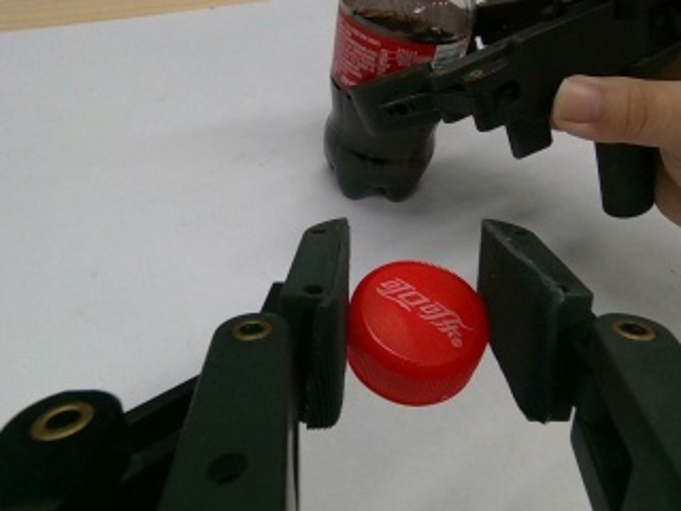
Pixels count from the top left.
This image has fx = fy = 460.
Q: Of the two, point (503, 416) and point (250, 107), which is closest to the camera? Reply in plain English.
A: Of point (250, 107) and point (503, 416), the one nearer the lens is point (503, 416).
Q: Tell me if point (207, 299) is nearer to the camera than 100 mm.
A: no
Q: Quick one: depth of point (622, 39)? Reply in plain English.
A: From the lens, point (622, 39) is about 150 mm away.
